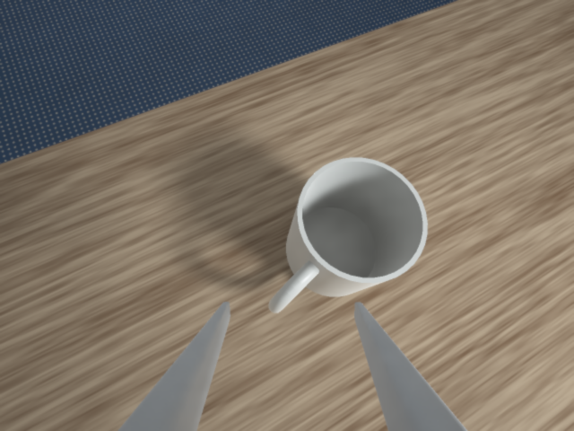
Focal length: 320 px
A string stretched from the mug at (352, 230) to the spot at (216, 233) would measure 4.8 inches.
By my estimate, the mug at (352, 230) is 11.2 inches from the camera.
As the crow flies, the spot at (382, 425) to the spot at (493, 404) is 3.6 inches.
The camera's distance to the spot at (442, 313) comes out to 10.7 inches.
